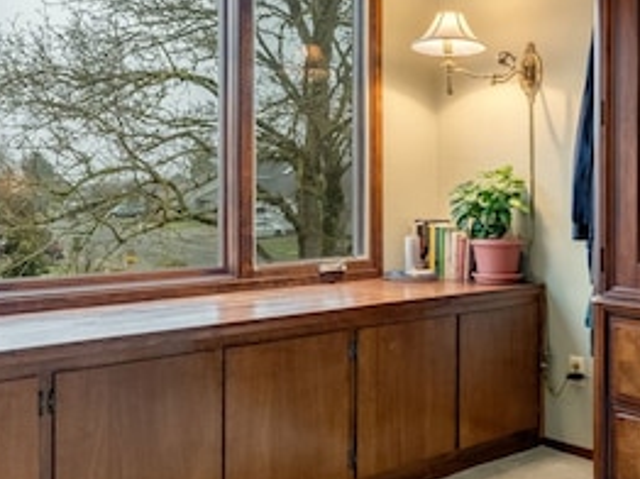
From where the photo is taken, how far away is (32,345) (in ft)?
7.61

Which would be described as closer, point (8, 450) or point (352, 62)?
point (8, 450)

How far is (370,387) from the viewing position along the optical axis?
3.12m

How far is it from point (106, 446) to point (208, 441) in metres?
0.35

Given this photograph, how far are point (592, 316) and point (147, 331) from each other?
4.75ft

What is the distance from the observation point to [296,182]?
12.4 ft

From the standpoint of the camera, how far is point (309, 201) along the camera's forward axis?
3817 millimetres

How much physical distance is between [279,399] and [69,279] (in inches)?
34.3

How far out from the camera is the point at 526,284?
374cm

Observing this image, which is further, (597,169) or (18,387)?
(597,169)

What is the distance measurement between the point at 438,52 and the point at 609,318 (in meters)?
1.52

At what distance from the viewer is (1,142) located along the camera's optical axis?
9.43ft

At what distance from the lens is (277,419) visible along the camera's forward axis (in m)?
2.86

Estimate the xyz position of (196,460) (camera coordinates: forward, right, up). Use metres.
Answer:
(2.66, -0.38, -0.67)

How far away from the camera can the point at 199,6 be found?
11.1 ft

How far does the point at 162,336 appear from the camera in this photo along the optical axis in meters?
2.55

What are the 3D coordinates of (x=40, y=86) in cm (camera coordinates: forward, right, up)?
(297, -97, 53)

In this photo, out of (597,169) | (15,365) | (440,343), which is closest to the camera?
(15,365)

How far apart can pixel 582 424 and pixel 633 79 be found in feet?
5.32

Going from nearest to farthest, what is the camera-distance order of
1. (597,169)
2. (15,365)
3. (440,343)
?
(15,365), (597,169), (440,343)

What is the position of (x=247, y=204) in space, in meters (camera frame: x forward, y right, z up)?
(3.53, -0.30, 0.15)

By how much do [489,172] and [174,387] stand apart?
1.93 m

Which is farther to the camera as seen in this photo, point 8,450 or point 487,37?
point 487,37
